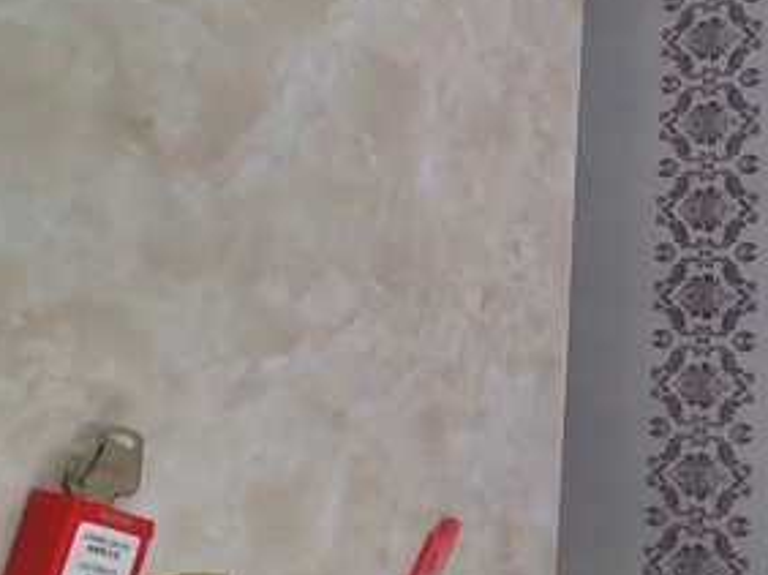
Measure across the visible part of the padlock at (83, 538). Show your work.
Actual size ≈ 4.0 cm
Opposite edges: (24, 518), (142, 559)
Apparent size = sqrt((142 - 24)^2 + (559 - 518)^2) = 125 px
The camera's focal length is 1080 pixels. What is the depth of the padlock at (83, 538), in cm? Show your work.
Distance from the camera = focal length * actual size / apparent size = 1080 * 4.0 / 125 = 34.6 cm
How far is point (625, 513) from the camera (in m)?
0.730
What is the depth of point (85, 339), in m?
0.361
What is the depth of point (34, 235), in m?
0.343
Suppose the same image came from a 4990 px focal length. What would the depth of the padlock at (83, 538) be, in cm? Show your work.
Distance from the camera = focal length * actual size / apparent size = 4990 * 4.0 / 125 = 159.7 cm
